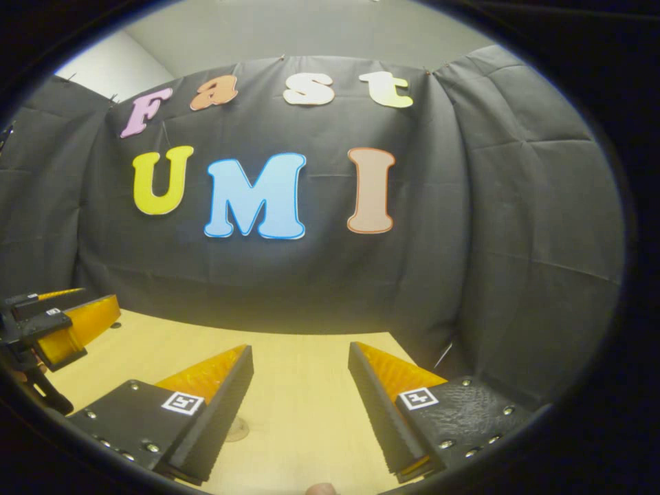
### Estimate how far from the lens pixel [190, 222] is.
673 millimeters

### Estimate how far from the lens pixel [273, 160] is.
654 millimeters

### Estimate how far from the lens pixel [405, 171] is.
668 millimeters

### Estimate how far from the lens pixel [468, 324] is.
612 millimeters

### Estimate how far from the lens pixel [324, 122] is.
659 millimeters

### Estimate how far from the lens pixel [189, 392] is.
64 millimeters

